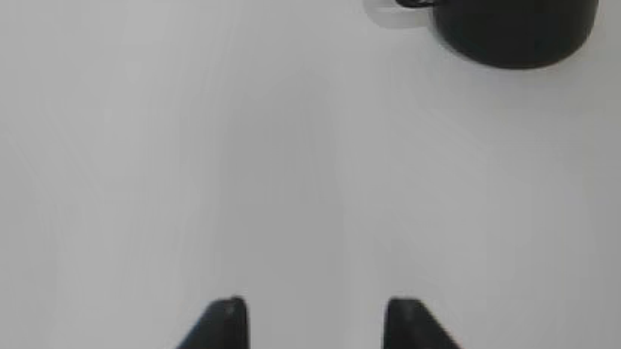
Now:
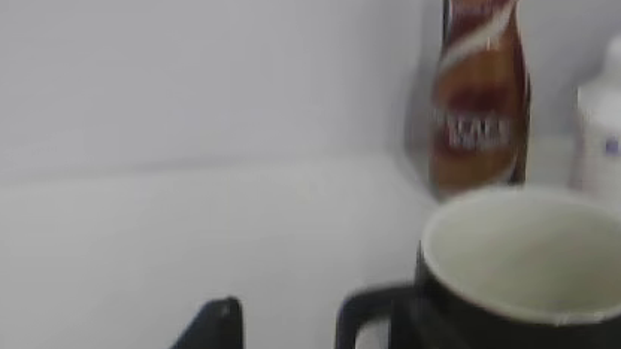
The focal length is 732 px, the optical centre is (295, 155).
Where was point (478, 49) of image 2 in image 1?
out of view
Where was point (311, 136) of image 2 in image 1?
out of view
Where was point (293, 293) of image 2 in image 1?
out of view
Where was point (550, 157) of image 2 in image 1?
out of view
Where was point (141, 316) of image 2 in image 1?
out of view
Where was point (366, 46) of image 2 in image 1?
out of view
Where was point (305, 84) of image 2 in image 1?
out of view
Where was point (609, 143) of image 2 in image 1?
out of view
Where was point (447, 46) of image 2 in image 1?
out of view
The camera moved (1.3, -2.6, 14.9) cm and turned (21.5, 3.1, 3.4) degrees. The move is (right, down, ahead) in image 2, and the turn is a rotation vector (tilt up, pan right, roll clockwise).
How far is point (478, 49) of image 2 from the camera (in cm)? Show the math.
Same point in image 1: out of view, so can't triangulate
Depth: about 40.1 cm
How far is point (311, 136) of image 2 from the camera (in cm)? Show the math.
Same point in image 1: out of view, so can't triangulate
Depth: about 50.5 cm
